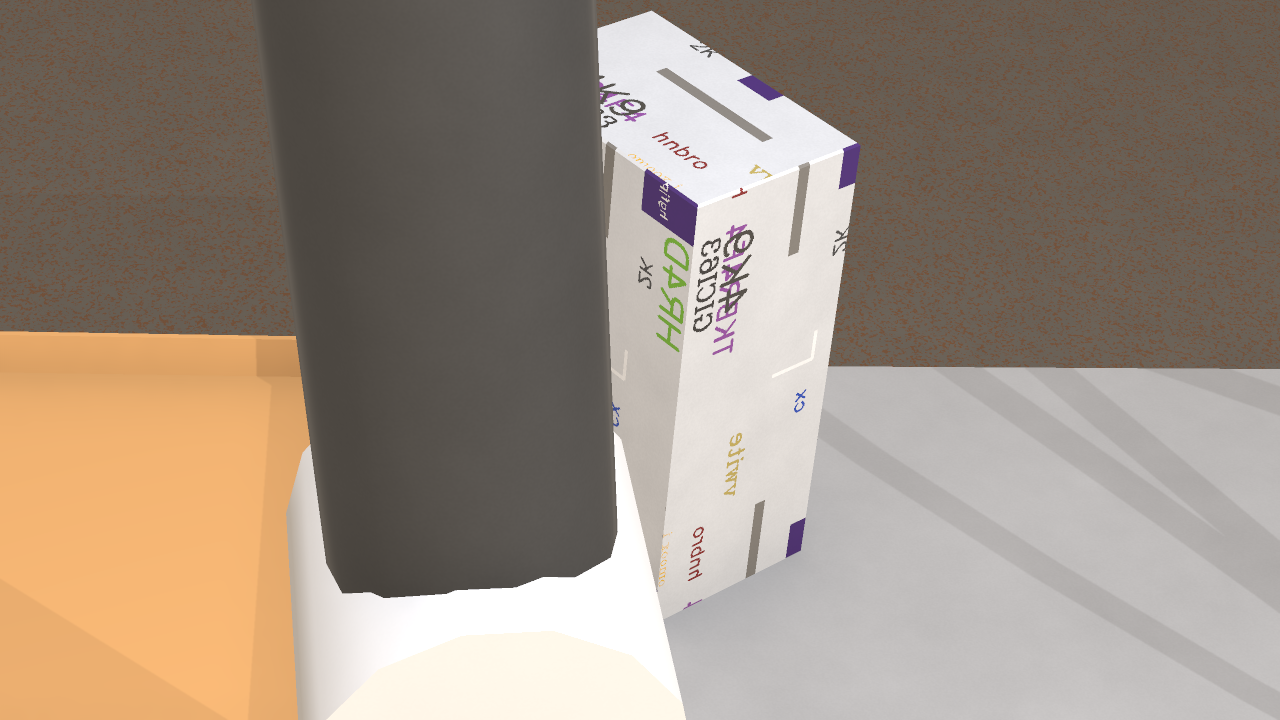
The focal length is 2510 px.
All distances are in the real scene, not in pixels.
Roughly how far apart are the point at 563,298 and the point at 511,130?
4.8 cm

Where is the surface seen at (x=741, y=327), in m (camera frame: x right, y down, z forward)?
(0.032, -0.010, 0.789)

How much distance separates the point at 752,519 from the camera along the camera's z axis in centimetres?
84.9

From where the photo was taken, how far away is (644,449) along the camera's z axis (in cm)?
81.1

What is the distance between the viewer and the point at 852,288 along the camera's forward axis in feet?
8.258

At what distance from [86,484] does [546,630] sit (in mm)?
355

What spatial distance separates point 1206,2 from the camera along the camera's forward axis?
121.47 inches

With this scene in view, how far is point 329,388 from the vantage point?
55.5cm

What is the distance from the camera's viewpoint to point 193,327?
2379 millimetres

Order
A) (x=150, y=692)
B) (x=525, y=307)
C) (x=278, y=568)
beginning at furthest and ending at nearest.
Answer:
(x=278, y=568) → (x=150, y=692) → (x=525, y=307)

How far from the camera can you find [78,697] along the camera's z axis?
791mm

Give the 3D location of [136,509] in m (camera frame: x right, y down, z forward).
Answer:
(-0.174, 0.052, 0.867)

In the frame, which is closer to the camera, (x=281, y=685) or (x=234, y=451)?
(x=281, y=685)

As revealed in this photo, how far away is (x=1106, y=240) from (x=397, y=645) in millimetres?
2136

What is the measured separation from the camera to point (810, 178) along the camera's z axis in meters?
0.774

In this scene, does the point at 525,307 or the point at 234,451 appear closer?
the point at 525,307

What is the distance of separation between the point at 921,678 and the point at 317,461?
1.021 feet

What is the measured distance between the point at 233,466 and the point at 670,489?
17.4 centimetres

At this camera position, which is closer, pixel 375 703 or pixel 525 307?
pixel 525 307

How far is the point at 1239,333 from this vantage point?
98.58 inches

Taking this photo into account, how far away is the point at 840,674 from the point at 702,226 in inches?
6.75

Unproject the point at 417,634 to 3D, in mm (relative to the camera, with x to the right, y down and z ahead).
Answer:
(-50, 62, 568)

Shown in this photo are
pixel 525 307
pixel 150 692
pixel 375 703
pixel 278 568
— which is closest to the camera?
pixel 525 307
